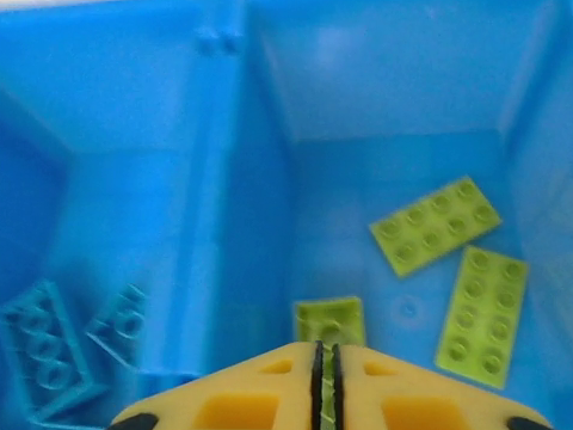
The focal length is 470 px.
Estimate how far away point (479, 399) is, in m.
0.067
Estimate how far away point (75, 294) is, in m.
0.269
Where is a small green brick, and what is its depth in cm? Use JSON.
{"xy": [488, 292], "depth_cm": 23.4}
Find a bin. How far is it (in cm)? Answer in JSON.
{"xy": [199, 148], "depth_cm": 17.4}
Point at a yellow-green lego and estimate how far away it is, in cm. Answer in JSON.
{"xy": [451, 215], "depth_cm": 25.4}
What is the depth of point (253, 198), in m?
0.196
